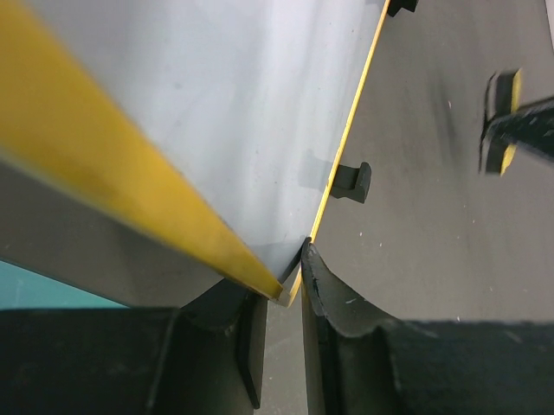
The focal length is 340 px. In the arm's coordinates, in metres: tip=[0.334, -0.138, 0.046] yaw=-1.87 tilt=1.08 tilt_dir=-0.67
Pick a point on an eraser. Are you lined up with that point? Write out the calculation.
Eraser: pixel (504, 93)
Spot straight below the gripper: (248, 249)
Error right in the image ≈ 0.164 m
Error up in the image ≈ 0.103 m
Image right, in the arm's axes = (cos(yaw), sin(yaw)) = (cos(-1.87), sin(-1.87)) = (-0.295, -0.956)
Image up, in the arm's axes = (-sin(yaw), cos(yaw)) = (0.956, -0.295)
Move = error right × image right + error up × image up = 0.164 × (-0.295, -0.956) + 0.103 × (0.956, -0.295) = (0.050, -0.187) m
Goal = tip + move = (0.334, -0.138) + (0.050, -0.187) = (0.384, -0.325) m
Length of the move = √(0.050² + (-0.187)²) = 0.194 m
Lined up (within 0.02 m)? 0.194 ≥ 0.02, so no
